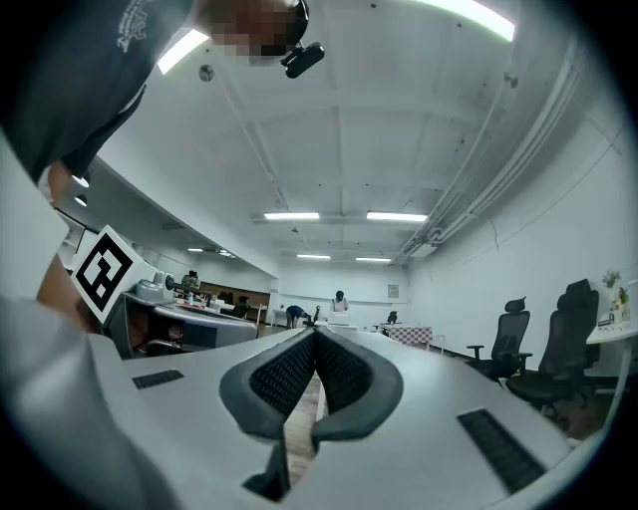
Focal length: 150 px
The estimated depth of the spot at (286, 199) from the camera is 3.81m.
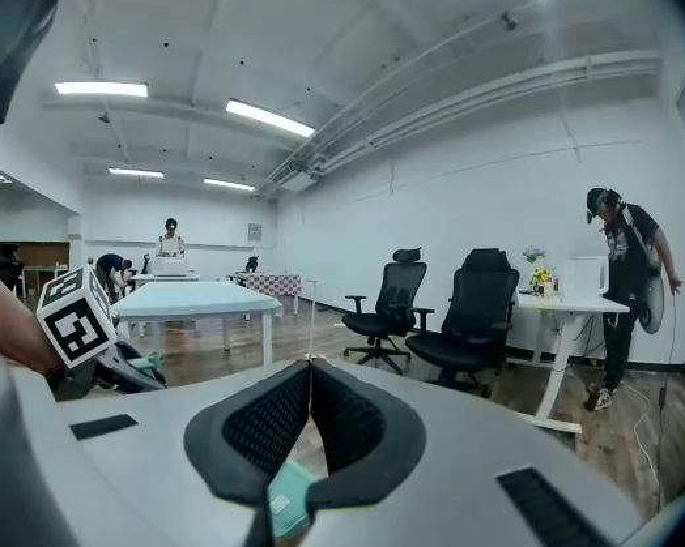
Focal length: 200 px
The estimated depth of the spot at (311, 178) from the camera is 3.96m.
